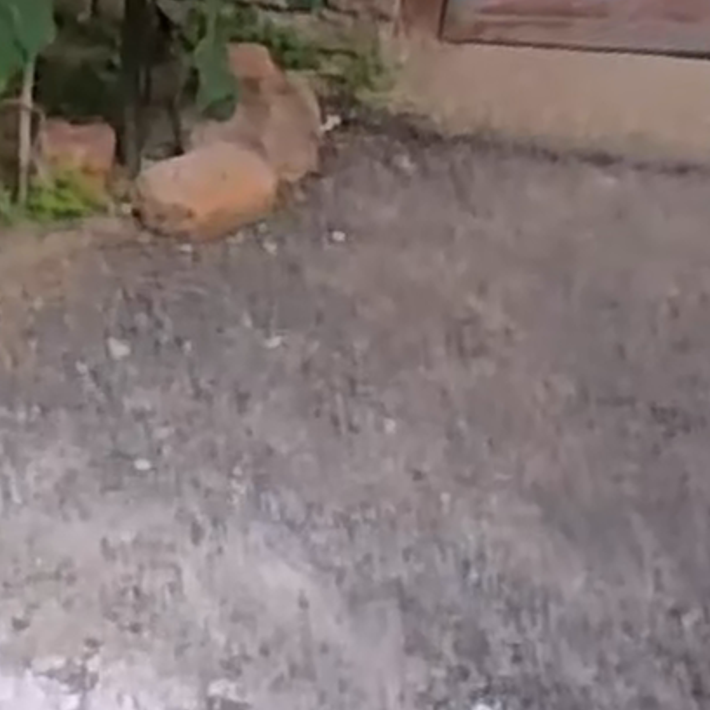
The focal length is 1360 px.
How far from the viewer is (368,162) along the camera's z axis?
2.123 metres

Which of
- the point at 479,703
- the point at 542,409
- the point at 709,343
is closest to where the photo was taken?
the point at 479,703

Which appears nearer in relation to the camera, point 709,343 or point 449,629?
point 449,629

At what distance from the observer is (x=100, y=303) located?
167.1 cm

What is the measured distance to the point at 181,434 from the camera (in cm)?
149.5

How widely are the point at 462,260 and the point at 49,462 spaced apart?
2.503 ft

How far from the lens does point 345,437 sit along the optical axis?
155.2cm

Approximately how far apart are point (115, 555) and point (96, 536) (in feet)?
0.103

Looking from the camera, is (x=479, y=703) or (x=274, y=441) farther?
(x=274, y=441)

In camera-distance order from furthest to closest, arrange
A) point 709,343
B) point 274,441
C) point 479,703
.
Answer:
1. point 709,343
2. point 274,441
3. point 479,703

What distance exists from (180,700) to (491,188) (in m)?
1.187

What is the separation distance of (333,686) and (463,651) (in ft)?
0.463

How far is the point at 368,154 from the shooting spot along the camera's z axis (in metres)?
2.142

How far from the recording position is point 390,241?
196.4cm

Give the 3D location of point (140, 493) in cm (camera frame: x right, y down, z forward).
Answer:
(-22.3, 14.4, 140.5)

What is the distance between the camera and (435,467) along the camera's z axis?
154.5cm

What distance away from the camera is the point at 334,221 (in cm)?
197.9

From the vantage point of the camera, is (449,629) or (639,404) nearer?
(449,629)

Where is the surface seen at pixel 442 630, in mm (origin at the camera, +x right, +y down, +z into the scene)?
(81, 261, 1324)

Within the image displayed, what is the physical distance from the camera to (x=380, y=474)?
151.3 cm

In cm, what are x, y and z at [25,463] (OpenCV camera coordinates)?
(-34.6, 11.5, 140.8)

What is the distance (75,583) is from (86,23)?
1.333m
